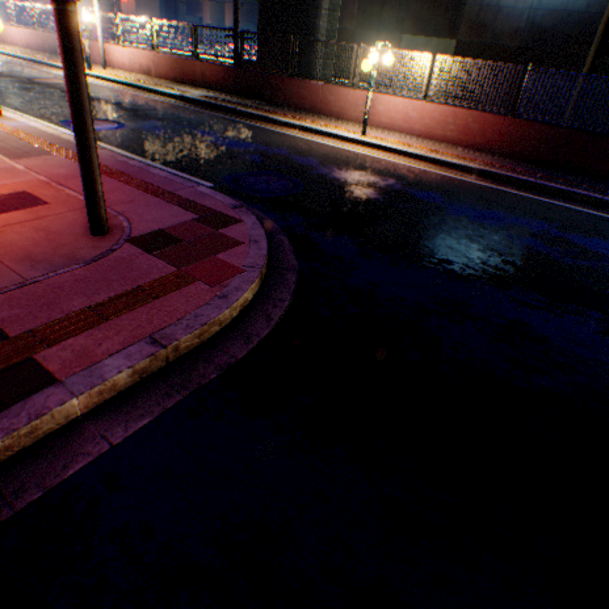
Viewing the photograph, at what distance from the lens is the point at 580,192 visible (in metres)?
9.01

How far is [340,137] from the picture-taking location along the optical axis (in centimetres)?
1187

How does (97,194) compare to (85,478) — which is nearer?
(85,478)

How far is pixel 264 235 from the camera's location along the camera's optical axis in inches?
217

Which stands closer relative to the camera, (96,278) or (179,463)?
(179,463)

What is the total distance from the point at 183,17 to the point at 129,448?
2783 inches

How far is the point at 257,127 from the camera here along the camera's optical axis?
1250cm

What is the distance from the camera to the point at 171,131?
10.9m

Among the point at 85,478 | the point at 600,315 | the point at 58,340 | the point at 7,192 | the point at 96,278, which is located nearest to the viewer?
the point at 85,478

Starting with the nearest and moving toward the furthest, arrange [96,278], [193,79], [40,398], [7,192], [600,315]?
[40,398] < [96,278] < [600,315] < [7,192] < [193,79]

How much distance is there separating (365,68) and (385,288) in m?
8.11

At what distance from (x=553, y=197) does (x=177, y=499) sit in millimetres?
9767

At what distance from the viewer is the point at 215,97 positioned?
15.5 m

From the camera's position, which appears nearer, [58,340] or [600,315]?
[58,340]

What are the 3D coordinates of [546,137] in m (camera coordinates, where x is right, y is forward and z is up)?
(6.29, 10.50, 4.37)

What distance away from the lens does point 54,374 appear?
315 centimetres

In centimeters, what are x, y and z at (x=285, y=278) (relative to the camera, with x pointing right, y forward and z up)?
(-23, 500, 32)

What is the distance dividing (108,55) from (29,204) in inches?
722

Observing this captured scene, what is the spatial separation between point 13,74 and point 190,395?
65.3 ft

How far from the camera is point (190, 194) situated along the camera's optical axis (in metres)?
6.51

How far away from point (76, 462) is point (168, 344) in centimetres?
105

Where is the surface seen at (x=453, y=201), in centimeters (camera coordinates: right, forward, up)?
(299, 824, 209)

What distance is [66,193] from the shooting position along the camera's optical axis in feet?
19.9
